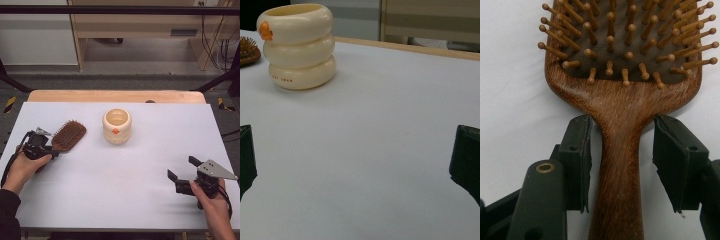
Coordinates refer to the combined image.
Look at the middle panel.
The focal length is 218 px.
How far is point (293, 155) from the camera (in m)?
0.211
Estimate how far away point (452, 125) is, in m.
0.228
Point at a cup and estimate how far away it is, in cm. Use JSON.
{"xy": [299, 45], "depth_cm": 27.6}
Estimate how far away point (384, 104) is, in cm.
26.9
